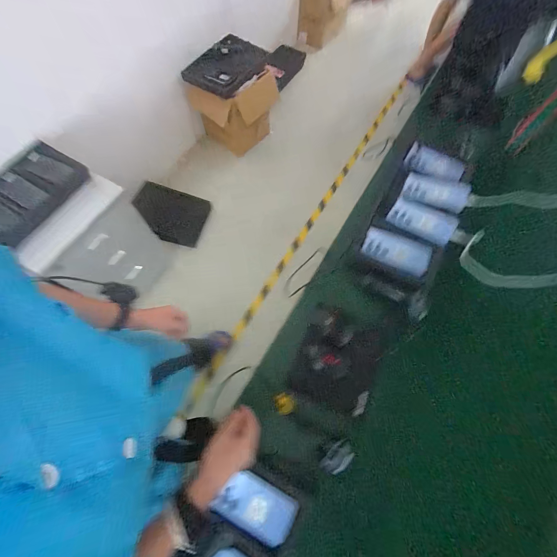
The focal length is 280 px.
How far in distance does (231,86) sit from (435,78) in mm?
919

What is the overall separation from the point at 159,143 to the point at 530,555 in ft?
5.714

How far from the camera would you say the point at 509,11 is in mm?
1028

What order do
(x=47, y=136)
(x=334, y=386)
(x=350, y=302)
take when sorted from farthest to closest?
(x=47, y=136) → (x=350, y=302) → (x=334, y=386)

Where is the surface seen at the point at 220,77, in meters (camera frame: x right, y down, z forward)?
(-0.282, -0.982, 1.360)

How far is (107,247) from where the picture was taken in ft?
3.488

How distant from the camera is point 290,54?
1.869 m

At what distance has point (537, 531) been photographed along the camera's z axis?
1.648 ft

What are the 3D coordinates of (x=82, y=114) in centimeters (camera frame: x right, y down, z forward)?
(-64.3, -53.6, 91.4)

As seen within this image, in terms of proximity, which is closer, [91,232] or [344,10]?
[91,232]

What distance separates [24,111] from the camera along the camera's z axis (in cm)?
77.1

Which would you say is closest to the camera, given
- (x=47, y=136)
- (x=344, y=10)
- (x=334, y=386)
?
(x=334, y=386)

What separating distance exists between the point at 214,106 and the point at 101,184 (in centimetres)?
68.7

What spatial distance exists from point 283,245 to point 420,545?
4.468 feet

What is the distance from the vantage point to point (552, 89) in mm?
839

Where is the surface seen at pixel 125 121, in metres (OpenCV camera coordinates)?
(-0.571, -0.584, 1.038)

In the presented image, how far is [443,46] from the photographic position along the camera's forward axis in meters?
1.830

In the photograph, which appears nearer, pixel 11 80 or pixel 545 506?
pixel 545 506

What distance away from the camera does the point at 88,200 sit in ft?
3.186

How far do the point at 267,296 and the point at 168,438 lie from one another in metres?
0.963

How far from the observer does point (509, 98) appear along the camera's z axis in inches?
36.99

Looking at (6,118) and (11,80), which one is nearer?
(11,80)

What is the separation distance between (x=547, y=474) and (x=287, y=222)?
4.803 ft
